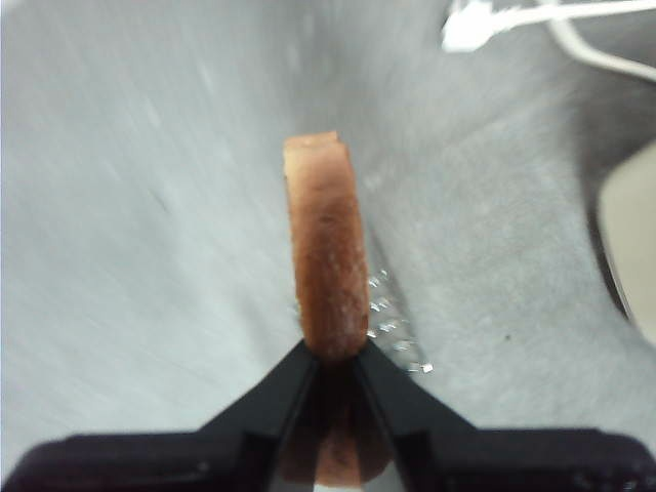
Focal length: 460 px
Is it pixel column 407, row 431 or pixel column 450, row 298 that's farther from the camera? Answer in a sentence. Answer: Pixel column 450, row 298 sits farther back.
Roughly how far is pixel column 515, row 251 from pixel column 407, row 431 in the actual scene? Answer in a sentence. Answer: I get 32.6 centimetres.
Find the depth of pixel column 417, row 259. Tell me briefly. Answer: 39.6 centimetres or so.
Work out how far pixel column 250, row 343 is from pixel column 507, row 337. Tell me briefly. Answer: Straight line: 21.8 centimetres.
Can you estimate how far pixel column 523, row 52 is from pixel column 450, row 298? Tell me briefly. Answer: Somewhere around 21.8 centimetres.
